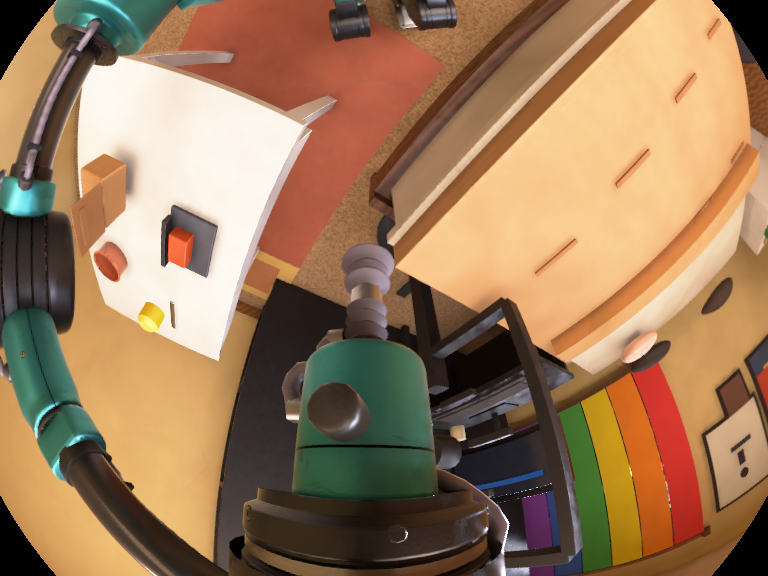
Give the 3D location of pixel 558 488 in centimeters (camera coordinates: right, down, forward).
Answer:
(32.9, 37.8, 31.4)

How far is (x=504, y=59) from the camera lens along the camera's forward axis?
1.893ft

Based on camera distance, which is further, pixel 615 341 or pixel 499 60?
pixel 615 341

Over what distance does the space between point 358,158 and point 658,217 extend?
3.973 feet

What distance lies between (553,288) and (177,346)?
1903 millimetres

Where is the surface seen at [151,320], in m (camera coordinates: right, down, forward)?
(-0.469, 0.066, 0.381)

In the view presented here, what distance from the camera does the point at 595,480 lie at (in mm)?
1189

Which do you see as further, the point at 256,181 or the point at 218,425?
the point at 218,425

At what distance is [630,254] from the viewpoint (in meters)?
0.62

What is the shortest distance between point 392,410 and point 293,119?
0.47 meters

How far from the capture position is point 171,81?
0.26m

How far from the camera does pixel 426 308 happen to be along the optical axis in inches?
37.60

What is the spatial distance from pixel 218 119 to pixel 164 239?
0.975 feet

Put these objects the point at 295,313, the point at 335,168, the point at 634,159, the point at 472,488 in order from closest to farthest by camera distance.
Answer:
the point at 472,488 < the point at 634,159 < the point at 335,168 < the point at 295,313

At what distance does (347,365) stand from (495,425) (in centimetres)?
159.0

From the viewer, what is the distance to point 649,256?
624 millimetres

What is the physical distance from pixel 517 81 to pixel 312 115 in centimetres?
55.6

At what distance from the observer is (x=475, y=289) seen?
72.2 cm

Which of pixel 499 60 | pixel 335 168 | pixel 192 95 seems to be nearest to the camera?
pixel 192 95

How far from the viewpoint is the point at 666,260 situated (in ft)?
1.89

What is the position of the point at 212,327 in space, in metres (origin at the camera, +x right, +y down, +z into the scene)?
(-0.593, 0.137, 0.769)

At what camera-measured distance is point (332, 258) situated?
1.47 metres

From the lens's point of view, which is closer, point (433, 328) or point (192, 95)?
point (192, 95)
